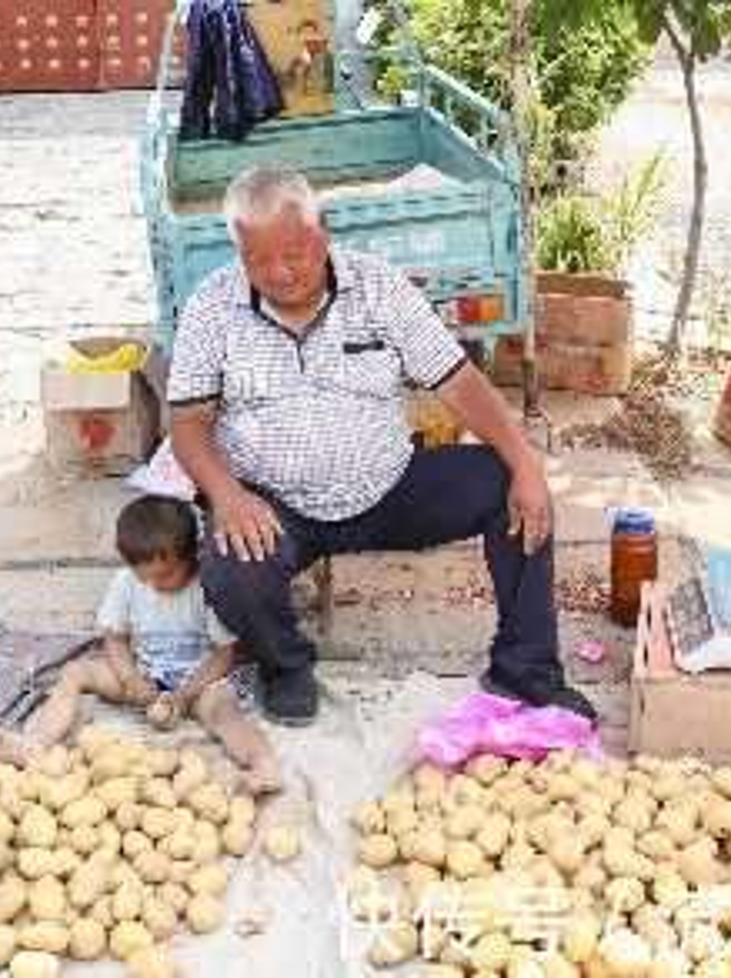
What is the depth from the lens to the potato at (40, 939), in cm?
298.2
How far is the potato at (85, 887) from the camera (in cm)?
312.1
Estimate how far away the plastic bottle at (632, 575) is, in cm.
452.3
